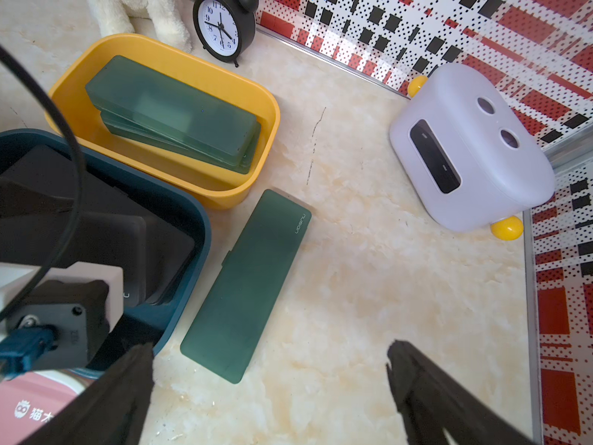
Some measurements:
### Wider than 2 inches? I mean the green case @ (219, 342). Yes or no?
Yes

### Estimate how far from the lens the yellow tub @ (67, 92) is. (in inches)
Around 11.7 inches

### Please report the distance between the lens and the green case @ (219, 342). (in inches)
Around 10.1 inches

